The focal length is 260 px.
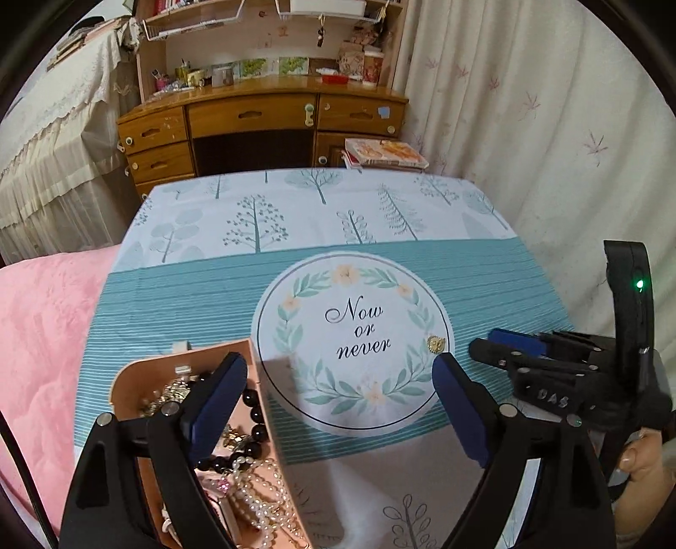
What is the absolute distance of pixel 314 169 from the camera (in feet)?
1.418

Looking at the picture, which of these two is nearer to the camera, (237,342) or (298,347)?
(237,342)

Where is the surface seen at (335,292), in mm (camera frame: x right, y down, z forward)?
(-1, 6, 275)

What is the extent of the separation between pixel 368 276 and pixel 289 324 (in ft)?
0.347

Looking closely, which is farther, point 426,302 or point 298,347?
point 426,302

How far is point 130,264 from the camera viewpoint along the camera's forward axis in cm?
26.8

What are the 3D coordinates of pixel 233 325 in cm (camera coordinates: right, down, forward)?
(-10.1, 3.8, 23.8)

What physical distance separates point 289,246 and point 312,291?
7.1cm

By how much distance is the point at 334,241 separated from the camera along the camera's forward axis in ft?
1.060

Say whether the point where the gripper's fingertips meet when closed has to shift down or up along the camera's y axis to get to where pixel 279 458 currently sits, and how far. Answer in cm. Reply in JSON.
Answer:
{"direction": "down", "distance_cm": 7.6}

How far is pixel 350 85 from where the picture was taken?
83.2 cm

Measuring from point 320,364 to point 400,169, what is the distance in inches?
28.13

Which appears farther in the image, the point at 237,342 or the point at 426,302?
the point at 426,302

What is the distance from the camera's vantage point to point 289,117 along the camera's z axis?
800mm

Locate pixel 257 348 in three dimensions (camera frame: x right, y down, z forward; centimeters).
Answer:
(-7.2, 5.7, 22.8)

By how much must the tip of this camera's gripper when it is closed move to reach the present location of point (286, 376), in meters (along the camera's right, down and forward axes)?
(-0.044, 0.043, 0.084)

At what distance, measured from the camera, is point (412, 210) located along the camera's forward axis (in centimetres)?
38.7

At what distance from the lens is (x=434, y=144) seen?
779 mm

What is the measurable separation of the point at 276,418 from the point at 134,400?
0.130 meters

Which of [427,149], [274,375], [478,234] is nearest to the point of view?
[274,375]

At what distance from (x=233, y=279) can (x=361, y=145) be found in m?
0.701

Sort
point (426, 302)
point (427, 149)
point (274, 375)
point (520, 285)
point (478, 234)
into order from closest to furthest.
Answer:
point (274, 375)
point (426, 302)
point (520, 285)
point (478, 234)
point (427, 149)

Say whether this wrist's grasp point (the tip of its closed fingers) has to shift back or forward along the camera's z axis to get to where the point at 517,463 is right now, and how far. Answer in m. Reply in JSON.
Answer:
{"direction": "back", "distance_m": 0.085}

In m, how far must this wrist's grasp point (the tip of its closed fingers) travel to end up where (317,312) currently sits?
0.129

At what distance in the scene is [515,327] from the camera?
0.268m

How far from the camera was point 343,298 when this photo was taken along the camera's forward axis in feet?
0.891

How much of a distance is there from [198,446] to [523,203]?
598 millimetres
